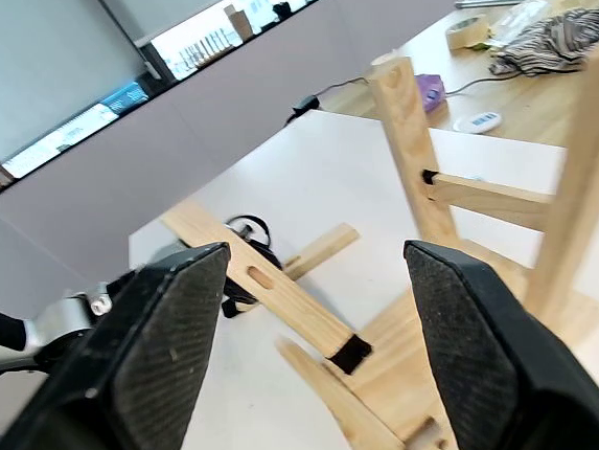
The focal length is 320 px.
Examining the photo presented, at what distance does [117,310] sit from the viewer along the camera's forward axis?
2.49 inches

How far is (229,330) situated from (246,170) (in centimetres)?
56.9

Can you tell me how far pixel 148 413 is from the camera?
60 mm

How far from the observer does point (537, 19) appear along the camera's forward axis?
735mm

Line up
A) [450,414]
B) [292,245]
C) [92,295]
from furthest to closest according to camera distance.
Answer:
[292,245] > [92,295] > [450,414]

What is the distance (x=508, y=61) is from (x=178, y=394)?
89.6 centimetres

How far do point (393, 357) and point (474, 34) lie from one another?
38.82 inches

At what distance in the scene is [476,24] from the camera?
2.922ft

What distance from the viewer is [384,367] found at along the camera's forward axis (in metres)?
0.292

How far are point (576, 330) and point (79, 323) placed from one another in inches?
20.14

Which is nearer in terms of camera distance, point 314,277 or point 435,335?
point 435,335

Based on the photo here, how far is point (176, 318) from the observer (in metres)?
0.068

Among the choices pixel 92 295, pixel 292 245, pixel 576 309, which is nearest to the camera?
pixel 576 309

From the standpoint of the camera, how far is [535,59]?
0.648m

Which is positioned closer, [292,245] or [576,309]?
[576,309]

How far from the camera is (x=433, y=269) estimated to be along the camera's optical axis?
82mm

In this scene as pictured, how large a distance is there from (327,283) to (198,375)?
0.384 m

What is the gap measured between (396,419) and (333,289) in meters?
0.199

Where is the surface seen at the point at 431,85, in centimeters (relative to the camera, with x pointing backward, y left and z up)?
(-71.8, -29.6, 31.3)

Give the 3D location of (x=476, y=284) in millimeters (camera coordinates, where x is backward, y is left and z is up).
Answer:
(-64, -37, -12)

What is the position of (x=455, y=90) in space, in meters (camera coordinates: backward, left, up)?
(-0.738, -0.362, 0.311)

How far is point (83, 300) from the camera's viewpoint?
402 millimetres
